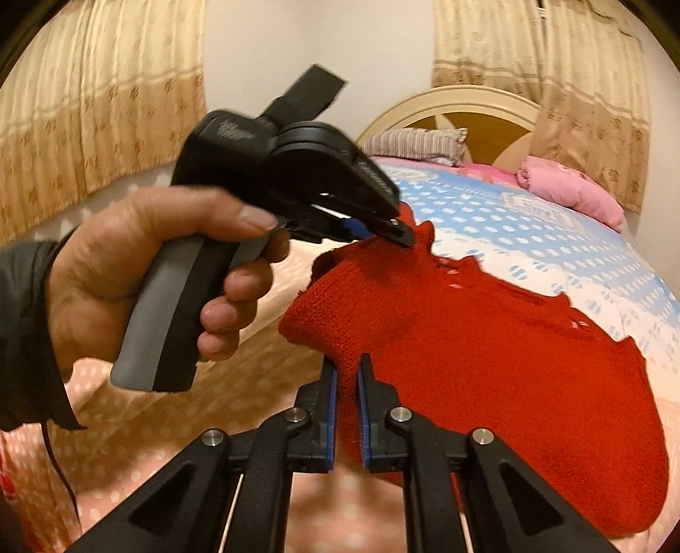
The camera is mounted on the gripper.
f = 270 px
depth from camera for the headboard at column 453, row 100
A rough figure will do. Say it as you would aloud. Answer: One hundred thirty-two centimetres
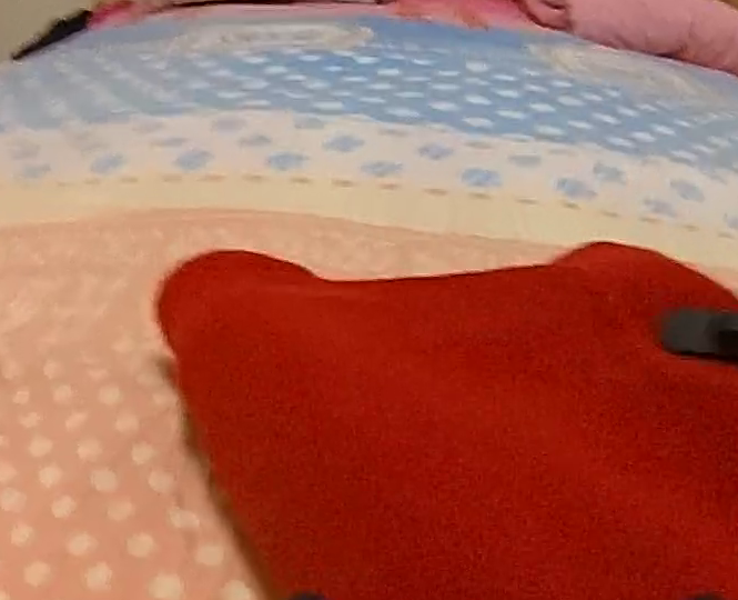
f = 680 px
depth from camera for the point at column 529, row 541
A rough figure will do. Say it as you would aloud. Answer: Fifteen centimetres
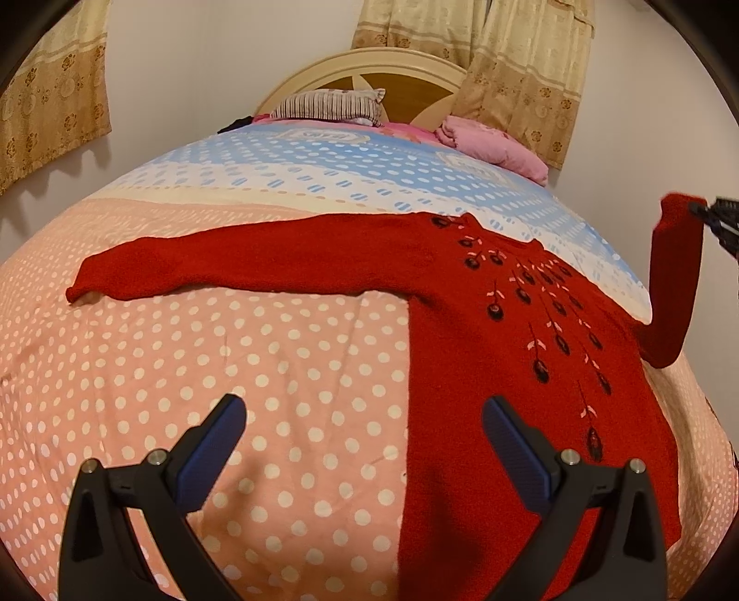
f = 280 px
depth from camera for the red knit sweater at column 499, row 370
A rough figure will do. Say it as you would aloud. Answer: Twenty-one centimetres
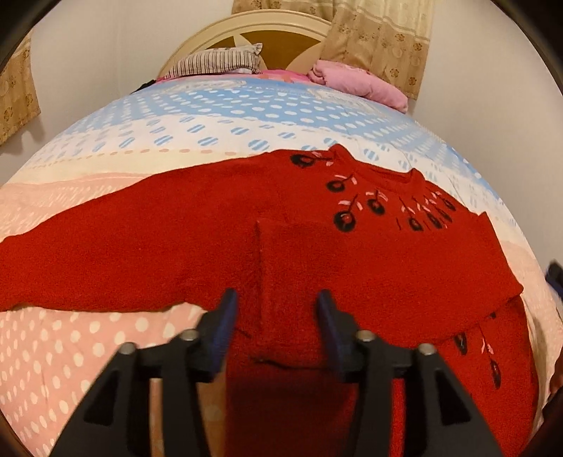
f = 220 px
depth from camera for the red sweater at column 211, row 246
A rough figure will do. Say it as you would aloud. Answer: Fifteen centimetres
